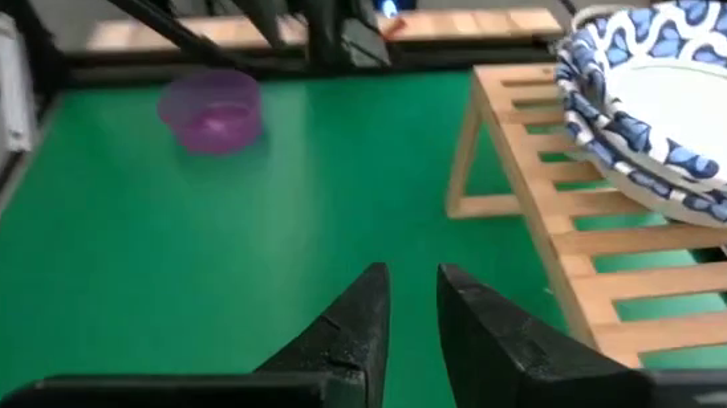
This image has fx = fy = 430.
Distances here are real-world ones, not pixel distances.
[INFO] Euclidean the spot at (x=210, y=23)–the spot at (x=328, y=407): 31.2 inches
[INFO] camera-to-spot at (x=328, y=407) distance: 1.5 inches
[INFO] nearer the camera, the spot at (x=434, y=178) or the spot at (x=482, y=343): the spot at (x=482, y=343)
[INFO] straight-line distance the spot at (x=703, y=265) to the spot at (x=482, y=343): 8.4 inches
